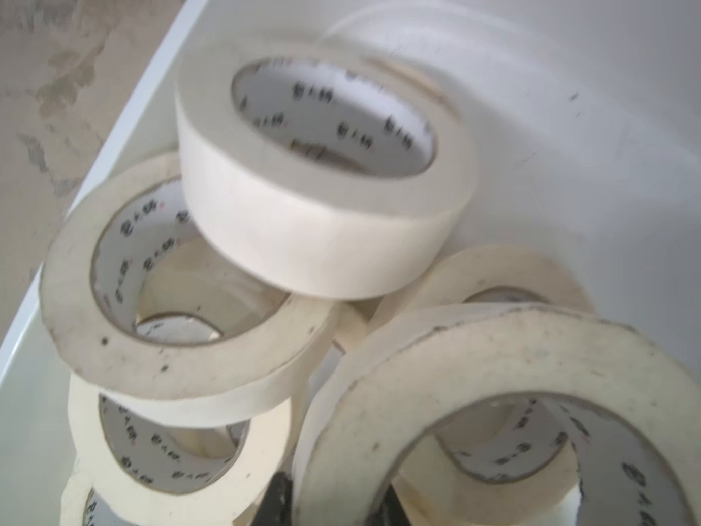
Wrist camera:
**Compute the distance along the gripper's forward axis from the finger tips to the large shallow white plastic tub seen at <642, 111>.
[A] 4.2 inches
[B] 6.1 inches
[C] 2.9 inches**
B

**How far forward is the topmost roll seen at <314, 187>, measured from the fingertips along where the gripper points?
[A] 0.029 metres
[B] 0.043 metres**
B

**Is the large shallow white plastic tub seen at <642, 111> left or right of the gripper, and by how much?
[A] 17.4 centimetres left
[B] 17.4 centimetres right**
B

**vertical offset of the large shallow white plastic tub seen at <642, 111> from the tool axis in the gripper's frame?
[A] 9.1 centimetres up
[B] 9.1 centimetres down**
A

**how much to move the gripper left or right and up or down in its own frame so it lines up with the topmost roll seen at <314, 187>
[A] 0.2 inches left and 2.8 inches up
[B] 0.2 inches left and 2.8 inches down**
A

